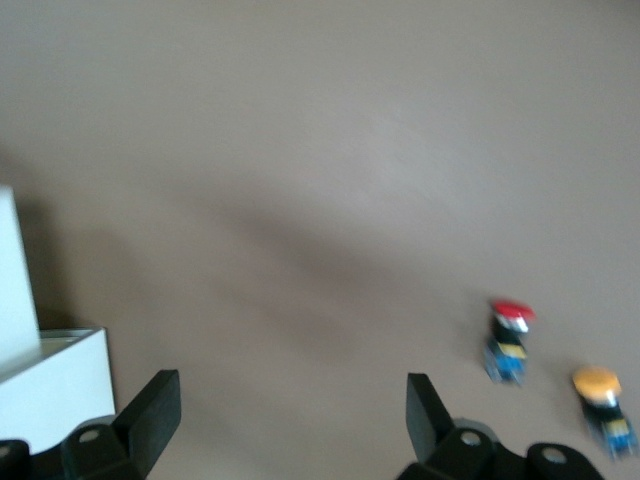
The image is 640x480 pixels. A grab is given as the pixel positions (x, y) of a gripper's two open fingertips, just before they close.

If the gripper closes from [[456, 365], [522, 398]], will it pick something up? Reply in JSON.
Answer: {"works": false, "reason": "slips"}

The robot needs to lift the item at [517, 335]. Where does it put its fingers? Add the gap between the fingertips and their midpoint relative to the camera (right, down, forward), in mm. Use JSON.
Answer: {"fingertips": [[479, 338], [528, 347]], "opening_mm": 52, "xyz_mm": [192, 108, 408]}

